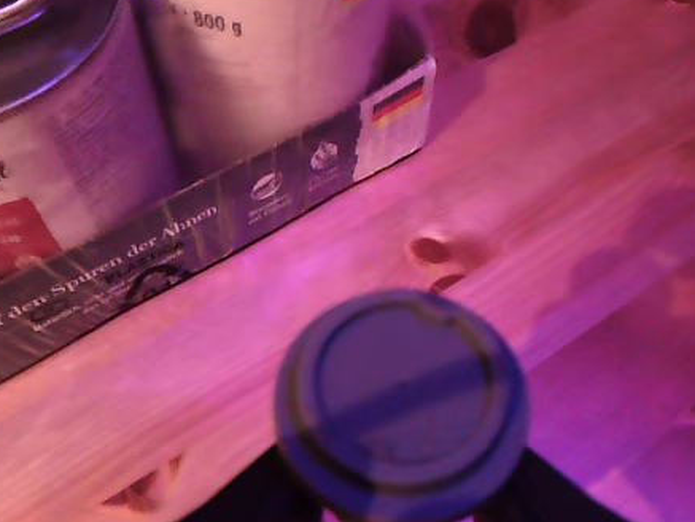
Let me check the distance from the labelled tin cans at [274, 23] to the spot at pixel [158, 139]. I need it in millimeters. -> ~59 mm
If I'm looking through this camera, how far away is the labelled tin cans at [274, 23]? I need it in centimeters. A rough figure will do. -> It's about 22 cm away.
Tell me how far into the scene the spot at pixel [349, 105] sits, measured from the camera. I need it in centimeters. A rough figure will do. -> Approximately 27 cm.
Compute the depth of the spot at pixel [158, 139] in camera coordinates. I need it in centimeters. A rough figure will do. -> It's about 25 cm away.
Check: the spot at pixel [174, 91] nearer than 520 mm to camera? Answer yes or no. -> yes
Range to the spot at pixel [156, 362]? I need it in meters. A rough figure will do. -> About 0.27 m.
